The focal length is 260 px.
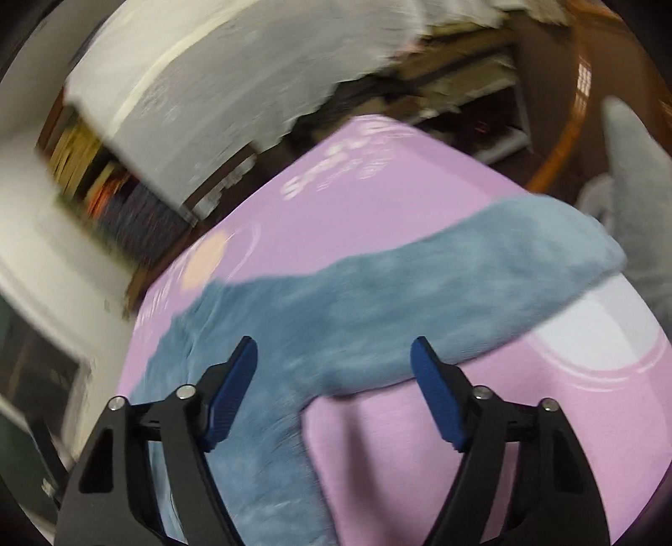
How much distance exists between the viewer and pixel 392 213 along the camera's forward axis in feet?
0.909

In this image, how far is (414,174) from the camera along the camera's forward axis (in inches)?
11.69

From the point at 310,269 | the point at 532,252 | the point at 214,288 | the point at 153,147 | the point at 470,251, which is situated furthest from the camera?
the point at 153,147

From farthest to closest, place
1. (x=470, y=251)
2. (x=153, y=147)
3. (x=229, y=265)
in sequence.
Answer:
(x=153, y=147) > (x=229, y=265) > (x=470, y=251)

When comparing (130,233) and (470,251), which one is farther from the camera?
(130,233)

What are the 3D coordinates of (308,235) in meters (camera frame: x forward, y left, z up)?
(0.348, 0.033, 0.054)

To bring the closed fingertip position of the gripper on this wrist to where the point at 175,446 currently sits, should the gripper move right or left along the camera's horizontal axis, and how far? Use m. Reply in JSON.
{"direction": "left", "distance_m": 0.042}

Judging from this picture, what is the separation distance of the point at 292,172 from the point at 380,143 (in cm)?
21.4

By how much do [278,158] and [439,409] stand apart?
1.177 meters

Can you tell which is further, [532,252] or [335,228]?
[335,228]

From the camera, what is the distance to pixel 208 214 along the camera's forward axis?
1031 millimetres

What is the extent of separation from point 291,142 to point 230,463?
1.136 meters

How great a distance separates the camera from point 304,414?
182mm

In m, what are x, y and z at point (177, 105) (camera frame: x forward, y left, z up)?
(0.721, 0.617, 0.676)

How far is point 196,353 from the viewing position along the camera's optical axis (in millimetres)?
302

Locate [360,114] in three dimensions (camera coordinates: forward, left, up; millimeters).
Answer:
(957, -118, 696)

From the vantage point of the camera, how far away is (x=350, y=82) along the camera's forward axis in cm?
83.8

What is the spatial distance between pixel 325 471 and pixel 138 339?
0.651 metres

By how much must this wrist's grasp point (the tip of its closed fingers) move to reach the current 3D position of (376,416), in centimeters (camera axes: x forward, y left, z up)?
(2.5, -2.9, -5.8)

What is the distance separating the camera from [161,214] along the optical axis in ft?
3.856

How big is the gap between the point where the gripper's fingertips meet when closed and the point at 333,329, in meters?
0.078

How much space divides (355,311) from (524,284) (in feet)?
0.433

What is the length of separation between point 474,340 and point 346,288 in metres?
0.119

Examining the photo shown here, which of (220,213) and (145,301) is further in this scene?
(220,213)

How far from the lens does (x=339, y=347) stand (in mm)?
193

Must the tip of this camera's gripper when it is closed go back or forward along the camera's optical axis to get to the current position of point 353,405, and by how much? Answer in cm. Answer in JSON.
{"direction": "forward", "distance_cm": 3.9}

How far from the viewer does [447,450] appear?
0.377 ft
